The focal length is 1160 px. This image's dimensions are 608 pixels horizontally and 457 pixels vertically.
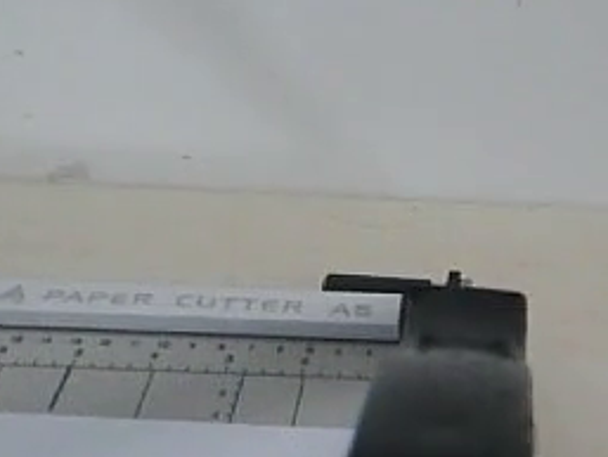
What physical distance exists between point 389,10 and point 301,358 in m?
0.170

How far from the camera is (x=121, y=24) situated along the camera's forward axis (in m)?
0.521

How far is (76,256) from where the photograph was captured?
20.72 inches

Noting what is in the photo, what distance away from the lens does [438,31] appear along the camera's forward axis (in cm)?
49.4

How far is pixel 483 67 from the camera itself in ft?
1.638

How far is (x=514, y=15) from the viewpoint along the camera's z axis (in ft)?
1.581

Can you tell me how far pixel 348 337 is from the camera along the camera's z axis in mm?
404

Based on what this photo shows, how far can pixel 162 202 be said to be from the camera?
0.561m

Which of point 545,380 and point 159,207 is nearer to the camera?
point 545,380

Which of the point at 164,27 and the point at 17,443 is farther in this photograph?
the point at 164,27

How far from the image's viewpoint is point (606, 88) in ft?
1.620

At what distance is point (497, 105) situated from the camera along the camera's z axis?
0.509 meters

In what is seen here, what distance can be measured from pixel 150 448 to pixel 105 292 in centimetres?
7.7

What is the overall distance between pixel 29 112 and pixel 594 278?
26.9 centimetres

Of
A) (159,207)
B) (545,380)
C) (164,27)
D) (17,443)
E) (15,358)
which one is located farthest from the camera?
(159,207)

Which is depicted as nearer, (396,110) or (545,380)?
(545,380)

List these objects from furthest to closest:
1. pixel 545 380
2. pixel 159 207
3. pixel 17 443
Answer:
1. pixel 159 207
2. pixel 545 380
3. pixel 17 443

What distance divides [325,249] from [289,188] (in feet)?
0.158

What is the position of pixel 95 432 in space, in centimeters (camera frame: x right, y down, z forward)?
(-6.4, 6.3, 37.2)

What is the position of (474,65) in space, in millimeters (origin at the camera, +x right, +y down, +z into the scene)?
(73, -71, 499)

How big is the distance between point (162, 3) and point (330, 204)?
11.9 cm

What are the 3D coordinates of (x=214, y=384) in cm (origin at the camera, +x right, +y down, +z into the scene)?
(-2.9, 5.1, 38.9)

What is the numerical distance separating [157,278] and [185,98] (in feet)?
0.279
